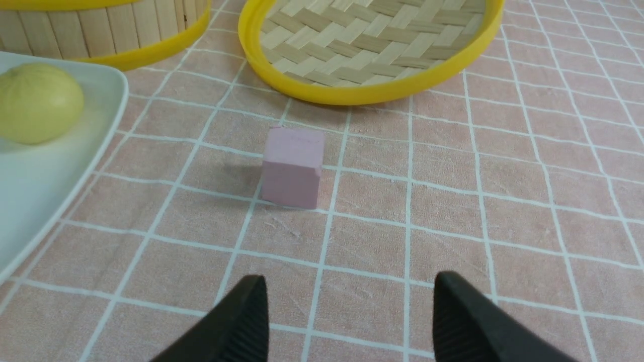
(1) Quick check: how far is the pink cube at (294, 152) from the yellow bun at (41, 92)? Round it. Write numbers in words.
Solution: Fifteen centimetres
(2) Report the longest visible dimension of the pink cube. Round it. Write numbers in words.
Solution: Five centimetres
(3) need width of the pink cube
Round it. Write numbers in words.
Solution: Three centimetres
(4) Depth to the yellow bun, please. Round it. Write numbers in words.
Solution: Twenty-seven centimetres
